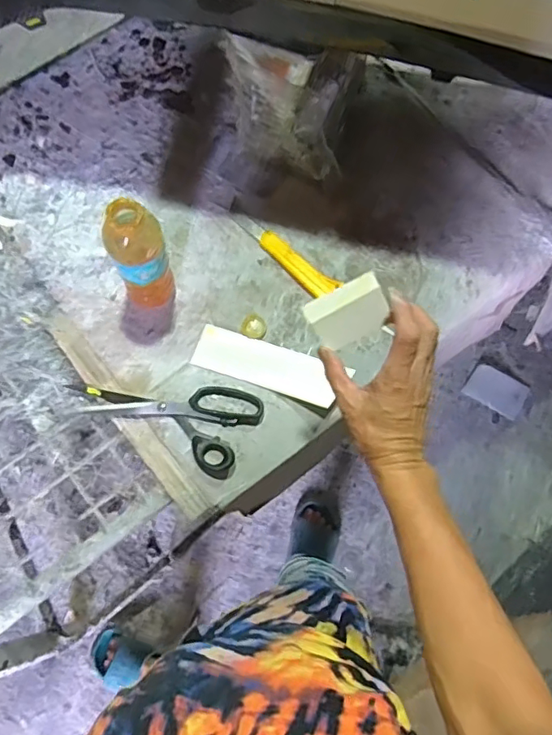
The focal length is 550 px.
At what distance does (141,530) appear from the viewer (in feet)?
4.44

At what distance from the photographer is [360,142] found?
775 millimetres

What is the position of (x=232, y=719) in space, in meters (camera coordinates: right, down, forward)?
(-0.025, 0.204, 0.319)

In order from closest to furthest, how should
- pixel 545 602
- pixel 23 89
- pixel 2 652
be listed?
pixel 23 89 → pixel 2 652 → pixel 545 602

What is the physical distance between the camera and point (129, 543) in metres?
1.35

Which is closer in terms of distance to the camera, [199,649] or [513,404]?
[199,649]

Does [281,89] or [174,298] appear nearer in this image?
[281,89]

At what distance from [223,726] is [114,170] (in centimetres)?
67.3

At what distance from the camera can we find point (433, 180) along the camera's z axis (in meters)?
0.76

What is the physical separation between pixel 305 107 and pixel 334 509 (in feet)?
3.26

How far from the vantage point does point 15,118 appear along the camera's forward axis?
755mm

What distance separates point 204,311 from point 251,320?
0.06 meters

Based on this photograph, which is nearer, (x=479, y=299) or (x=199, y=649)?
(x=199, y=649)

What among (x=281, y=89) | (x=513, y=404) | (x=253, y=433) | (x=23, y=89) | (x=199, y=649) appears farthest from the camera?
(x=513, y=404)

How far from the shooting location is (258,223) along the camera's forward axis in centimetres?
74.4

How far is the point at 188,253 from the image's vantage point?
730mm

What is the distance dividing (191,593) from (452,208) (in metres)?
1.06

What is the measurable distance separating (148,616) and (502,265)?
1110mm

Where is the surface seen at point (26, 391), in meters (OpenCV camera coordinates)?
(-0.312, 0.030, 0.689)

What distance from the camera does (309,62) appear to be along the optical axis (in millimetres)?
544

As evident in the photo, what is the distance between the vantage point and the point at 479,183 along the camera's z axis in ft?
2.50

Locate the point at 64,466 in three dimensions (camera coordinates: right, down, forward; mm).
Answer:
(-257, 121, 671)

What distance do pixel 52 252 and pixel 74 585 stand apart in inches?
36.40
